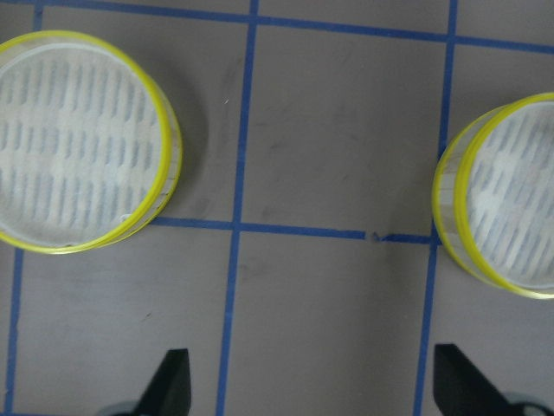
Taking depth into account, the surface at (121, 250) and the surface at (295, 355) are 238 millimeters apart.
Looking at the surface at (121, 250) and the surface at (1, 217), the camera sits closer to the surface at (1, 217).
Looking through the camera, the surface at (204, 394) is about 471 millimeters away.
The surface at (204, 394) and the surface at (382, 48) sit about 459 millimeters from each other.
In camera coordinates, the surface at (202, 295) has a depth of 468 millimeters.
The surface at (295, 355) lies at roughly 475 millimeters from the camera.
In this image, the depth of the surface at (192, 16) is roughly 457 millimeters.
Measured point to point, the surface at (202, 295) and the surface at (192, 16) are 321 millimeters apart.
